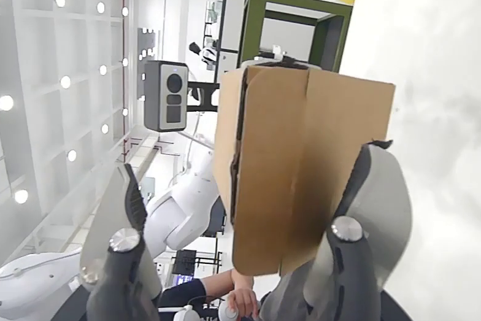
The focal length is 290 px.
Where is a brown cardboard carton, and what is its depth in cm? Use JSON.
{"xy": [293, 131], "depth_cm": 12.6}
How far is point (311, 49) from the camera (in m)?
1.132
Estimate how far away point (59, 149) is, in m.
4.582
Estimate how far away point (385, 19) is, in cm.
41.6
